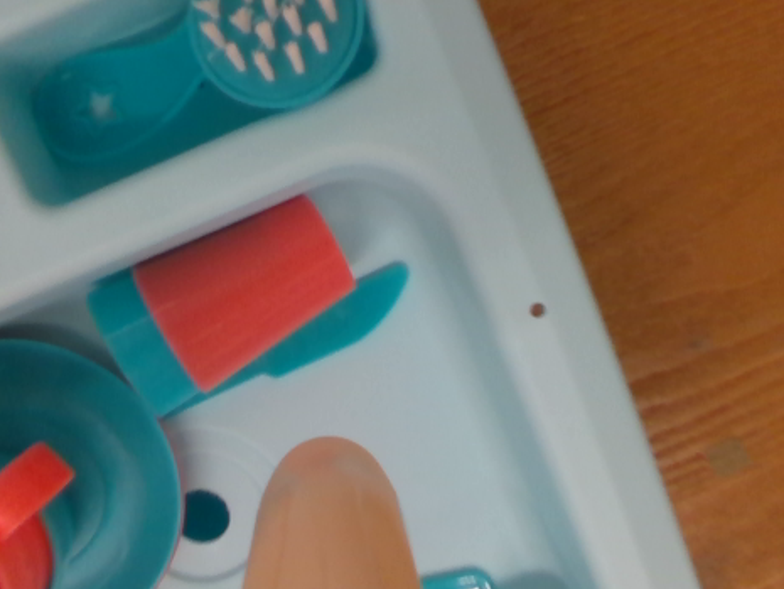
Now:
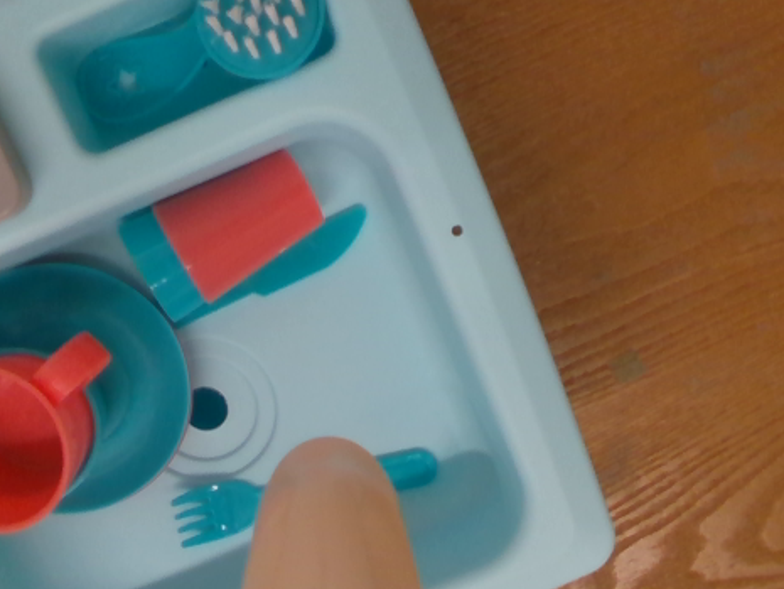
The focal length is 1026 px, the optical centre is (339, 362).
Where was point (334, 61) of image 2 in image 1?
[376, 84]
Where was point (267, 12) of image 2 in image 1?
[285, 17]
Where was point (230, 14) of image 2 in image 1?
[234, 19]
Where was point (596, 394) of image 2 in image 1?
[687, 489]
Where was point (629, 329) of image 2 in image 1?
[730, 411]
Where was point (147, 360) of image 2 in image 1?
[126, 460]
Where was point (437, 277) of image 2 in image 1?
[509, 370]
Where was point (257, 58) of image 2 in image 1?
[271, 79]
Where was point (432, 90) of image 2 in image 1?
[507, 123]
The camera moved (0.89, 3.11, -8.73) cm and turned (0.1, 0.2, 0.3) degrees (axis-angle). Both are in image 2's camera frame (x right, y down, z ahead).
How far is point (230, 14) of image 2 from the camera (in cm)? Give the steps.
Same point in image 1: (234, 19)
Lens distortion: small
Without the rotation = (234, 19) rotated by (-0.1, -0.2, -0.3) degrees = (229, 21)
Parallax in y = 21 - 14 = 7 px, too small to triangulate
Estimated depth: about 32.1 cm
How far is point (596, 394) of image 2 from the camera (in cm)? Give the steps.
Same point in image 1: (687, 489)
Lens distortion: small
Without the rotation = (687, 489) rotated by (-0.1, -0.2, -0.3) degrees = (684, 489)
Parallax in y = 489 - 394 = 95 px
Pixels from centre = 489 - 362 = 127 px
Depth = (focal length * move down - pixels from centre * move ahead) / parallax = (1026 * 3.11 - 127 * (-8.73)) / 95 = (3190.86 - (-1108.71)) / 95 = 4299.57 / 95 = 45.3 cm
